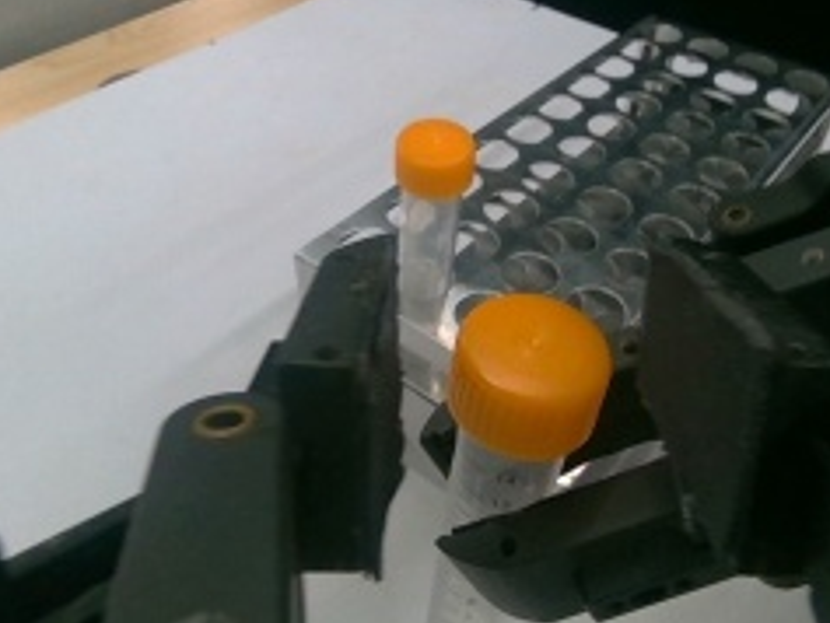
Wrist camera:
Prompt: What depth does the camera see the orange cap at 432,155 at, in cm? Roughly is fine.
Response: around 19 cm

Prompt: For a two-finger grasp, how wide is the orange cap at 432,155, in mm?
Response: around 19 mm

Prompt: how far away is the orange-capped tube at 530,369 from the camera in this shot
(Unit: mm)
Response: around 102 mm

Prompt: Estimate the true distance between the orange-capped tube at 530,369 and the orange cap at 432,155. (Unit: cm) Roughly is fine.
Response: around 10 cm

